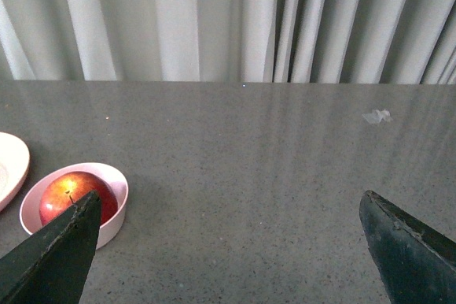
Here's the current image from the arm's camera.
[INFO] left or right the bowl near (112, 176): left
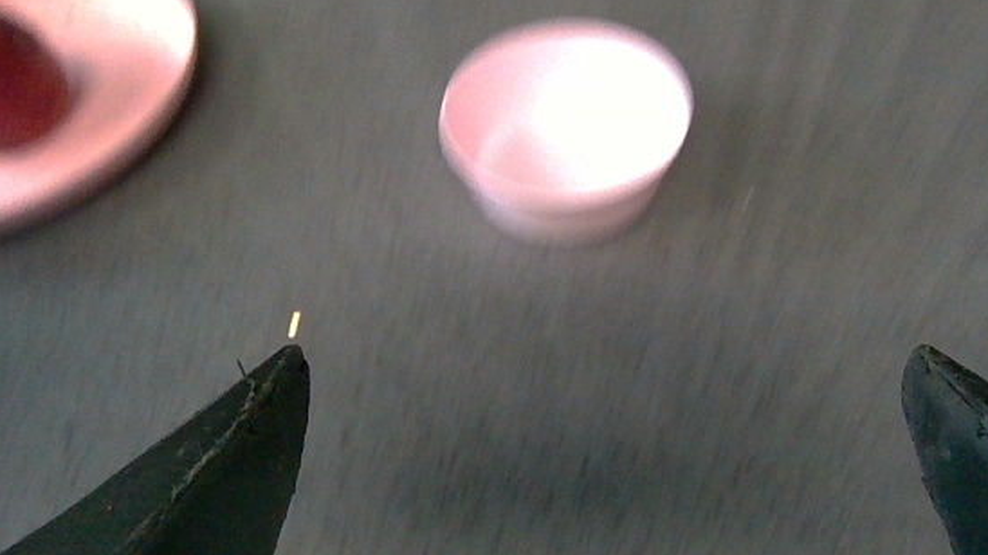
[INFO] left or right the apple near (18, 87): left
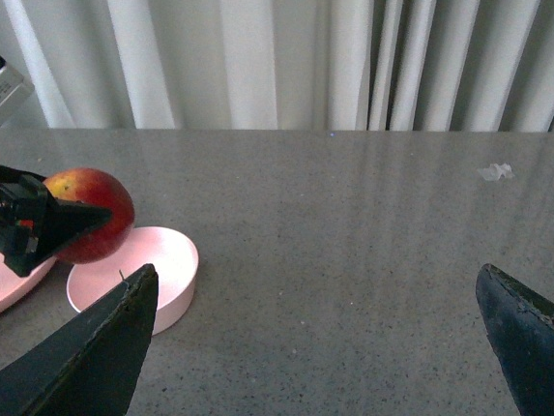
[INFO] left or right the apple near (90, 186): left
